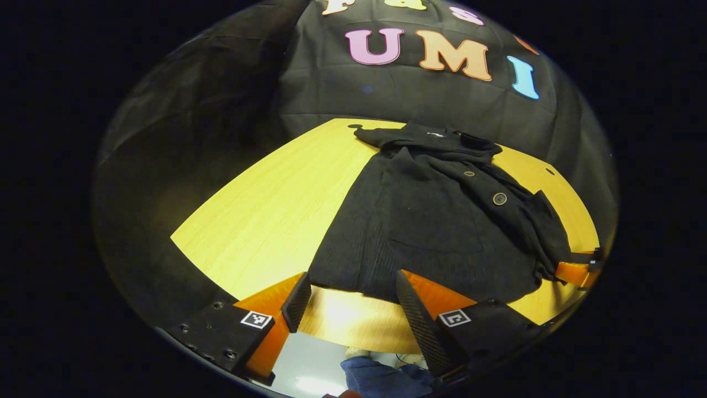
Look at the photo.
Who is nearer to the camera, point <262, 293> or the yellow wooden table at pixel <276, 210>?
Answer:
point <262, 293>
Given the black buttoned garment at pixel <436, 221> and point <295, 256>, return the one farther from the camera.
Answer:
the black buttoned garment at pixel <436, 221>
Quick one: depth of point <408, 304>?
Answer:
10 centimetres
Let me know the depth of point <329, 69>.
Answer:
64 centimetres
Farther one, point <492, 134> or point <332, 239>?
Answer:
point <492, 134>
